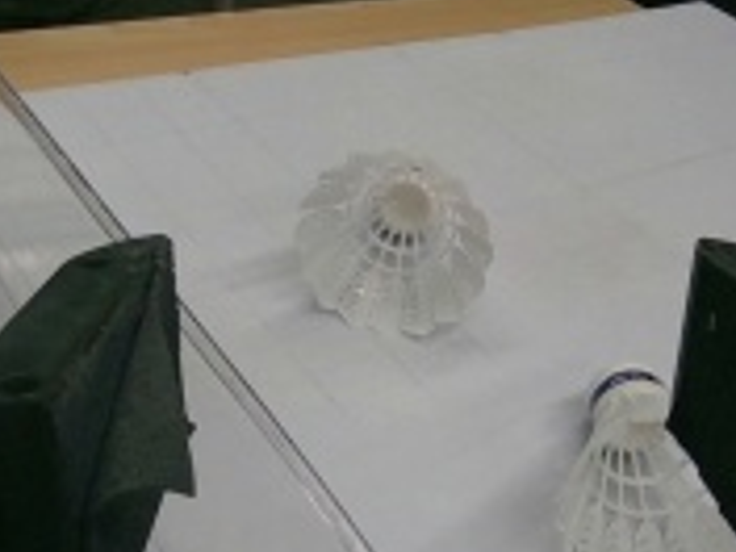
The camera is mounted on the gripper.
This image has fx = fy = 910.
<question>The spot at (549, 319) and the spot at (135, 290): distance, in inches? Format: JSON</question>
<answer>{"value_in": 9.9}</answer>
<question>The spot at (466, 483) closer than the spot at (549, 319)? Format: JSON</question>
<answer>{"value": true}</answer>
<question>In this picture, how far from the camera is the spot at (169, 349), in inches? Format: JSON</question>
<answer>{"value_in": 4.1}</answer>
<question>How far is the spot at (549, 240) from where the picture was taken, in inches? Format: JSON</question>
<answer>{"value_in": 14.8}</answer>
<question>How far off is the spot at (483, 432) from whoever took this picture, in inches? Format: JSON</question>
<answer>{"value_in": 10.9}</answer>
